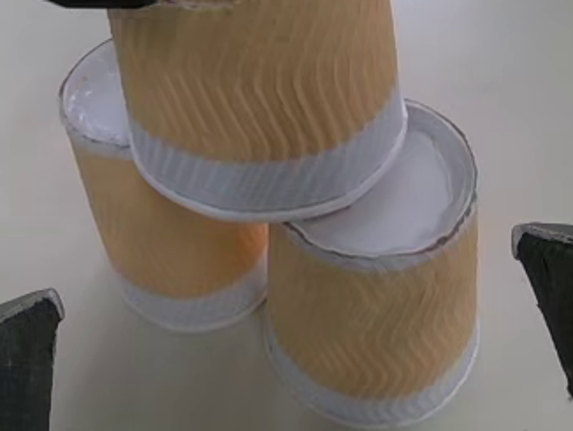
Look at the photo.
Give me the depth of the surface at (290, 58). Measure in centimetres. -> About 13.6 centimeters.
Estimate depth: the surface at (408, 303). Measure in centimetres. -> I'd estimate 17.5 centimeters.
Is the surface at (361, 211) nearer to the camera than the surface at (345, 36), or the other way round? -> the surface at (345, 36)
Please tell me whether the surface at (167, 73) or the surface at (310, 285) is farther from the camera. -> My answer is the surface at (310, 285).
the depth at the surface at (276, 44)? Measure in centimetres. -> Looks like 13.4 centimeters.
